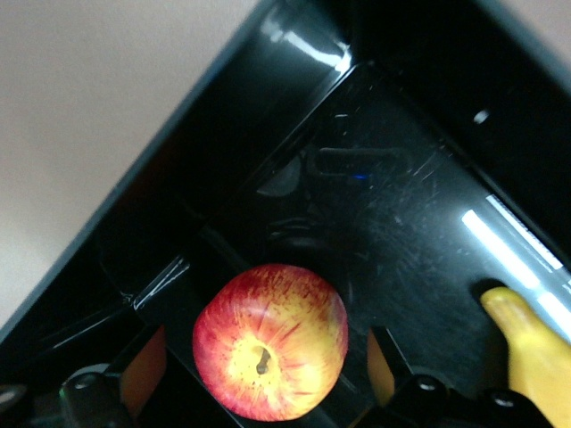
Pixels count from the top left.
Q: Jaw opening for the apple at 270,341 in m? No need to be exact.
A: Roughly 0.07 m
